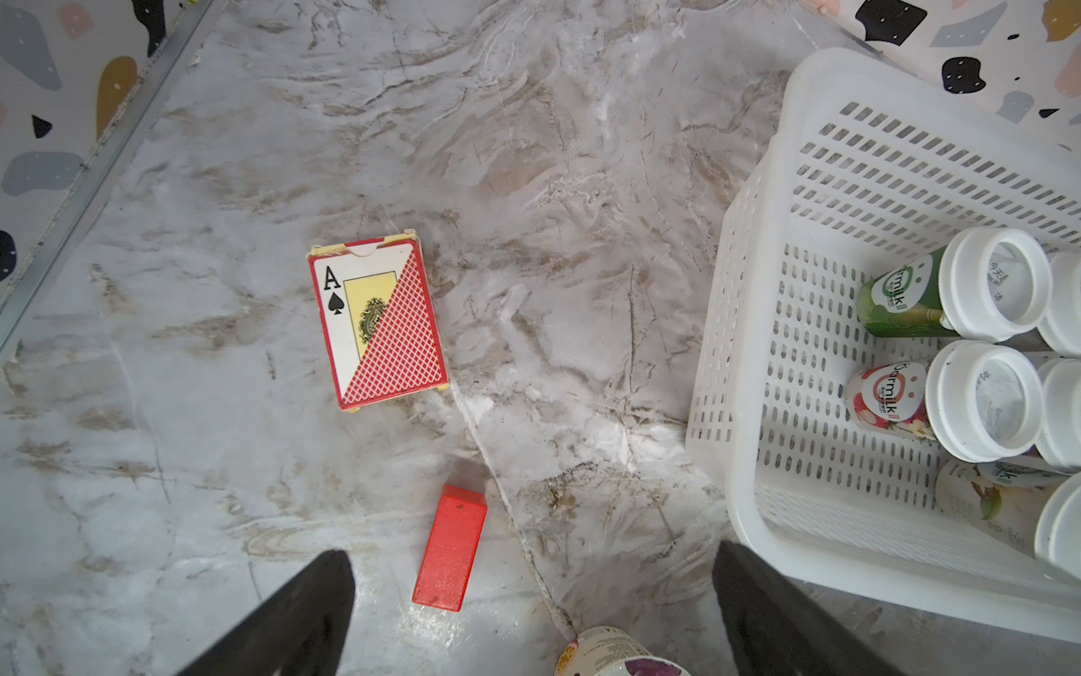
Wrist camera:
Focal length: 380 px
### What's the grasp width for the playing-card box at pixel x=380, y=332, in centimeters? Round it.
My estimate is 6 centimeters.

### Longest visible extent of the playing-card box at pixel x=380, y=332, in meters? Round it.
0.09 meters.

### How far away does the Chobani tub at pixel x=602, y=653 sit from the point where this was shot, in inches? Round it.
The camera is 9 inches from the Chobani tub at pixel x=602, y=653.

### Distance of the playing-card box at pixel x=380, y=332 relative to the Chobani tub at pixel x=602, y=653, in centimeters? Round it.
Approximately 22 centimeters.

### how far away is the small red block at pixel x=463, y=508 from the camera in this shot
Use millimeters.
219 millimeters, roughly.

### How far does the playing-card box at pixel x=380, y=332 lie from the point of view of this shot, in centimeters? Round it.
Looks like 23 centimeters.

